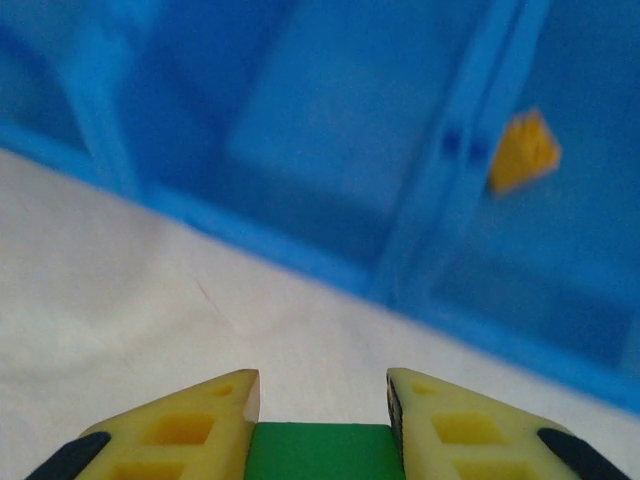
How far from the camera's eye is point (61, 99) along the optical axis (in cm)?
28.8

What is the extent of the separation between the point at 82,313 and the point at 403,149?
242 millimetres

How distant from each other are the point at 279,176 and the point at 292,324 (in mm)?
98

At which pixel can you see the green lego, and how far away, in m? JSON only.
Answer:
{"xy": [322, 452], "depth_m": 0.075}

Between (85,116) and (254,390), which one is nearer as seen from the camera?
(254,390)

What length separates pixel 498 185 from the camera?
242 mm

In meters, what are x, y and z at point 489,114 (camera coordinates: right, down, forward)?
(0.064, -0.047, 0.144)

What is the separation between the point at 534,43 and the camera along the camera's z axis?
0.484 feet

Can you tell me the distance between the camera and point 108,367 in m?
0.256

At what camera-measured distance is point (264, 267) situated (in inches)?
10.14

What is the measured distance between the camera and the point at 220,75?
0.234m

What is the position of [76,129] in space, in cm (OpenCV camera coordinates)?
(-17.4, -8.1, 28.4)

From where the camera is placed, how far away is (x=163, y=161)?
21.4cm

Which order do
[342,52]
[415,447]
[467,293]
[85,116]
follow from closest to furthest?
[415,447] → [85,116] → [467,293] → [342,52]

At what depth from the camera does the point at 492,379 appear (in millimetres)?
234

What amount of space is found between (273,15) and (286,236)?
0.150 metres

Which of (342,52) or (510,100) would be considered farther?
(342,52)
